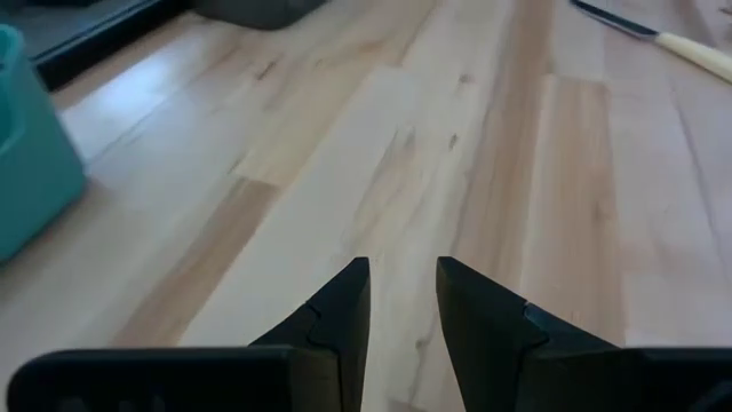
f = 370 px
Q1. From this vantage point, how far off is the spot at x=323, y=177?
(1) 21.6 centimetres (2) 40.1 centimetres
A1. 1

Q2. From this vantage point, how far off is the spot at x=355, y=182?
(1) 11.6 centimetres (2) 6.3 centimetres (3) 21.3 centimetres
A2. 3

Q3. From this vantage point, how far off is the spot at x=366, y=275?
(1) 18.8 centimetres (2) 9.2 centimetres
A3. 2

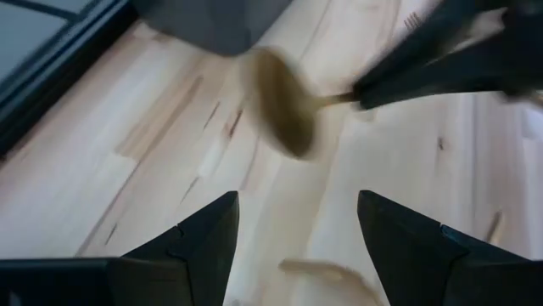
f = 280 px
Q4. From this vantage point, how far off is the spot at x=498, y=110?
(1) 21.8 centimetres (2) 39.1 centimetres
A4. 1

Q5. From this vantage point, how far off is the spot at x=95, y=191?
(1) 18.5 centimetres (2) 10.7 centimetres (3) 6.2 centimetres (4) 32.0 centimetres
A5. 1

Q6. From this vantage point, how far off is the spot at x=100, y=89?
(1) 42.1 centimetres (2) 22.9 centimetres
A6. 2

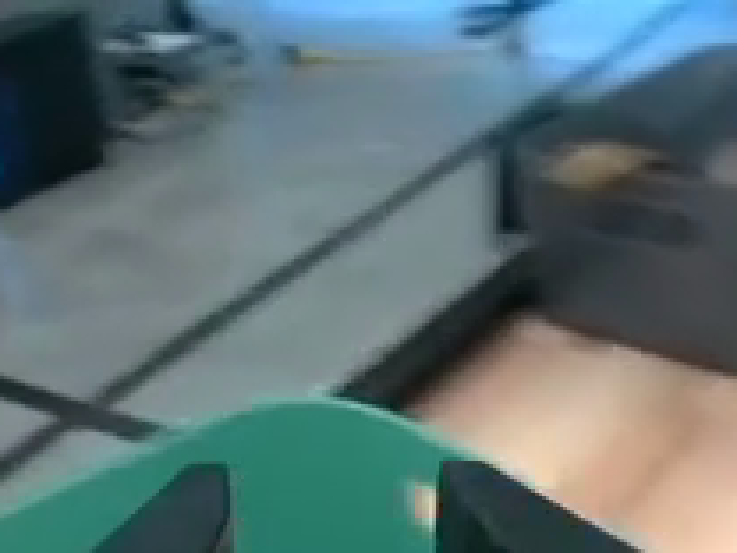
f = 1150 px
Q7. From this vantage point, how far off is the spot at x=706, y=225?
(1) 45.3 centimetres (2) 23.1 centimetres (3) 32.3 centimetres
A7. 1

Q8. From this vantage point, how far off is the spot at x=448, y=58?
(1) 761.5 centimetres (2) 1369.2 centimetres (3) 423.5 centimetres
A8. 3

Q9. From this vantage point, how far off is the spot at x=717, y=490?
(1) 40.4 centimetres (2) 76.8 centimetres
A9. 1

